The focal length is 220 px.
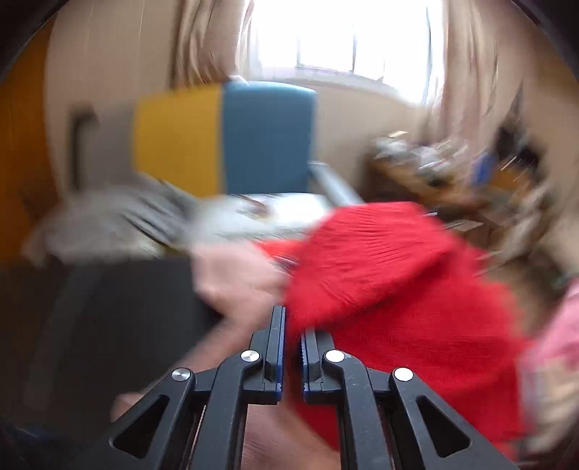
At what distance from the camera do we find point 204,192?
2.743 feet

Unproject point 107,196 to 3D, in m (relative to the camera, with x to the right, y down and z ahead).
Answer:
(-0.732, -0.220, 0.656)

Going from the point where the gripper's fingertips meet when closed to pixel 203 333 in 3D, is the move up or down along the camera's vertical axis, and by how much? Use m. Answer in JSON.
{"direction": "down", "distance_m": 0.080}

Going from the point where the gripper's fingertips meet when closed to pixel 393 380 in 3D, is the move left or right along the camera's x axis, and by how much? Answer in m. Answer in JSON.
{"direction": "right", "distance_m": 0.034}

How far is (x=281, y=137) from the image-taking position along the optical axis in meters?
0.799

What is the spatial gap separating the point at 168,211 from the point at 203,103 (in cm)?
45.3

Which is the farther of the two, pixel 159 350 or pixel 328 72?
pixel 328 72

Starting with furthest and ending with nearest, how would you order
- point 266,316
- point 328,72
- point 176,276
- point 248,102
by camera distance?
1. point 328,72
2. point 248,102
3. point 176,276
4. point 266,316

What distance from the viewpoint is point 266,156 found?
0.820 m

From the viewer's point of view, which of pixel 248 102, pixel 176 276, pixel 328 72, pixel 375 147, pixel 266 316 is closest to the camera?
pixel 266 316

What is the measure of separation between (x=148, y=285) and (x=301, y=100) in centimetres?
84.9

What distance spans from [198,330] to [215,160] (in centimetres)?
70.7

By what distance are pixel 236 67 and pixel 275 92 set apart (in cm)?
20.8

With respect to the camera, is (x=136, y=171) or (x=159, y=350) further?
(x=136, y=171)

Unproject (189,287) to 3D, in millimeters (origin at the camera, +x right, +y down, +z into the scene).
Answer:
(-168, 62, 346)

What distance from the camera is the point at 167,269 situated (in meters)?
0.374

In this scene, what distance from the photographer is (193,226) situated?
698mm

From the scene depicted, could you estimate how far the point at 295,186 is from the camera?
89.0cm

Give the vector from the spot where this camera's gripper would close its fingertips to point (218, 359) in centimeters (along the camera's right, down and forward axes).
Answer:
(-7.8, 8.1, 8.3)

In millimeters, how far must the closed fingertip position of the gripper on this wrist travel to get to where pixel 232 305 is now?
155

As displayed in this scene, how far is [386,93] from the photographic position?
0.942 meters

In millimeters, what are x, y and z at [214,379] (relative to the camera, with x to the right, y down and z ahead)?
(-26, 44, 64)

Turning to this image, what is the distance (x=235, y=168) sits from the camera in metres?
0.818

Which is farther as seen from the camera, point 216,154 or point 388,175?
point 388,175

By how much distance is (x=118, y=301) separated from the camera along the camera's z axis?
0.994 ft

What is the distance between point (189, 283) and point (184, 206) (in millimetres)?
513

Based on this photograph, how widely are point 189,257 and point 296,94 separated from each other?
0.764 m
